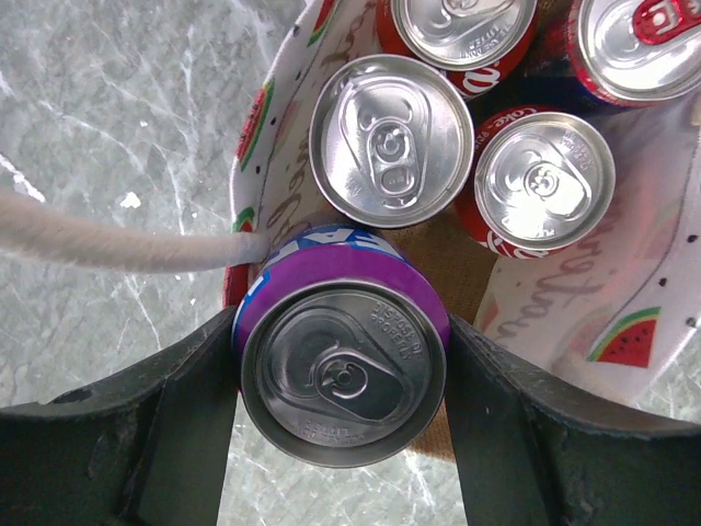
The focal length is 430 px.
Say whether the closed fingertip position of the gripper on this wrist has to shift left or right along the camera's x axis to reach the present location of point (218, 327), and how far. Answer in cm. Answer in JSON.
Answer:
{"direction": "left", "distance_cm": 3.7}

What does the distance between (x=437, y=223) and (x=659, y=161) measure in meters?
0.131

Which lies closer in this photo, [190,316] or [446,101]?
[446,101]

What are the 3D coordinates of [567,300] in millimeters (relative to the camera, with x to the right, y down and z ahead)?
(101, 16, 197)

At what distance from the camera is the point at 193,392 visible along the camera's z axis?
8.9cm

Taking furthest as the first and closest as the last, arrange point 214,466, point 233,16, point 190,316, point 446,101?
point 190,316
point 233,16
point 446,101
point 214,466

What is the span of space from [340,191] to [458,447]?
8.6cm

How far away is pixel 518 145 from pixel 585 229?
0.140 feet

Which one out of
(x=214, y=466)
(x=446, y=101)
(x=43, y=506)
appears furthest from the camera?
(x=446, y=101)

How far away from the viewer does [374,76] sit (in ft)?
0.441

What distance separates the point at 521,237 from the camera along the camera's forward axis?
172mm

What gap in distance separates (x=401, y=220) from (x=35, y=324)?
316mm

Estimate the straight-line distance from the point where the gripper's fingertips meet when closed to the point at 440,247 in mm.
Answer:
151

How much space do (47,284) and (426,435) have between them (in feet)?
0.985

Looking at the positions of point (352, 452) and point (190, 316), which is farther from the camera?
point (190, 316)

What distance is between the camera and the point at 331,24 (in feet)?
0.500

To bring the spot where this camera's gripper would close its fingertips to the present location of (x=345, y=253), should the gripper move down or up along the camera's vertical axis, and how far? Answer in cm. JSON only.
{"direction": "up", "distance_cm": 2.2}

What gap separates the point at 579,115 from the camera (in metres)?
0.171

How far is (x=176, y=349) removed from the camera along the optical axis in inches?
4.00

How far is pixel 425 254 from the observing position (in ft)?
0.940

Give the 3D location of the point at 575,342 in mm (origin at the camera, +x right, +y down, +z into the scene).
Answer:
(94, 32, 177)

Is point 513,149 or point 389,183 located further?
point 513,149

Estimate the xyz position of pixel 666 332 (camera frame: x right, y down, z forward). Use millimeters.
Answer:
(110, 23, 147)

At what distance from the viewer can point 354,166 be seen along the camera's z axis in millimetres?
141

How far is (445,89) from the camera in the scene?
134mm

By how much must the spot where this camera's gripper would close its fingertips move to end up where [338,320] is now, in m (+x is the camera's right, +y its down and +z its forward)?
(-0.004, -0.004, -0.036)

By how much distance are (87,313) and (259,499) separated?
19.3 cm
